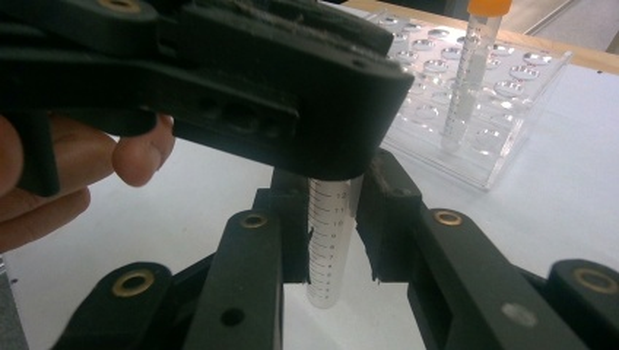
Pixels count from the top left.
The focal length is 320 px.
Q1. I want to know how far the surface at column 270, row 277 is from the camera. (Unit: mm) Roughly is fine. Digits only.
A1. 64

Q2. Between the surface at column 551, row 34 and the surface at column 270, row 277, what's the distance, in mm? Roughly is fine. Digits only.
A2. 2464

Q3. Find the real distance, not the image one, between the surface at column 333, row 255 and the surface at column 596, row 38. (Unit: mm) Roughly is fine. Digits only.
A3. 2459

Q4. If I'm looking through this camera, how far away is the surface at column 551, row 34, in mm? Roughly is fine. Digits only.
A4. 1862

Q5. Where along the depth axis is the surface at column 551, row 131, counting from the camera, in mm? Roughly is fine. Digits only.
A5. 264

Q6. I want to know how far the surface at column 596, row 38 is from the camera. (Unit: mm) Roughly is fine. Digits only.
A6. 1782

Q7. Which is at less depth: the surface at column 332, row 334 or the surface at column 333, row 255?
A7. surface at column 333, row 255

